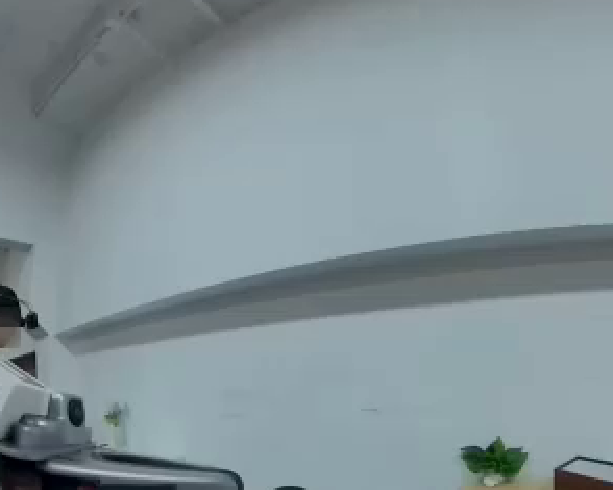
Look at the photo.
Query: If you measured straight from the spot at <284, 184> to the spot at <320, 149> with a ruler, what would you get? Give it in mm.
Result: 180
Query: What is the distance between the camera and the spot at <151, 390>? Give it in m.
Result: 1.574
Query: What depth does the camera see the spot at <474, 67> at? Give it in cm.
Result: 101.3
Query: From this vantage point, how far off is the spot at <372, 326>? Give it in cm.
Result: 104.9
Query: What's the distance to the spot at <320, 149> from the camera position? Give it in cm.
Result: 120.5
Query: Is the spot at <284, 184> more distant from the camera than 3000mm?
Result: nope
